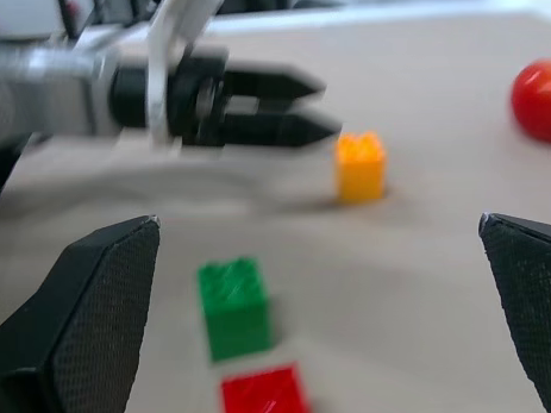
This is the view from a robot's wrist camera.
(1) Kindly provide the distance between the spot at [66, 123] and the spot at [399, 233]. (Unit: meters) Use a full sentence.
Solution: distance from the spot at [66, 123] to the spot at [399, 233] is roughly 0.235 m
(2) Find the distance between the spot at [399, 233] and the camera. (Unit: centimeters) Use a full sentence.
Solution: The spot at [399, 233] has a depth from the camera of 31.1 cm.
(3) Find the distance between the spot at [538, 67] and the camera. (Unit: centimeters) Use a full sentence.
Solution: The distance between the lens and the spot at [538, 67] is 39.7 cm.
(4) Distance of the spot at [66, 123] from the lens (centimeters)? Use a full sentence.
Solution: The spot at [66, 123] is at a depth of 31.4 cm.
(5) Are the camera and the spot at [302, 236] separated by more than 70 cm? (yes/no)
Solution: no
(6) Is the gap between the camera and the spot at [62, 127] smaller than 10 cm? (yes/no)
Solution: no
